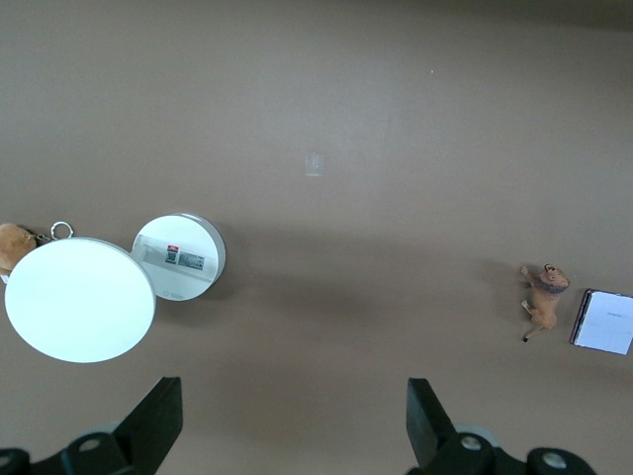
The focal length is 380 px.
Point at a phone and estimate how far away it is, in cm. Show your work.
Pixel: (603, 322)
Endpoints: (599, 349), (609, 292)
Apparent span = √((609 − 599)² + (349 − 292)²) = 58 px
True span ≈ 8.6 cm
Depth = focal length × true span ÷ apparent span = 380 × 8.6 ÷ 58 = 56.3 cm
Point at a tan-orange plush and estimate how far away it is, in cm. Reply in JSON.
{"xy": [12, 245], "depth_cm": 50.5}
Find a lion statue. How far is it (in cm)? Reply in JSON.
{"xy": [543, 298], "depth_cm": 50.3}
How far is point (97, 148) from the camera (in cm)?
52.0
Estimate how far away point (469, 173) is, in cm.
52.2
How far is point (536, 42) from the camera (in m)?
0.49
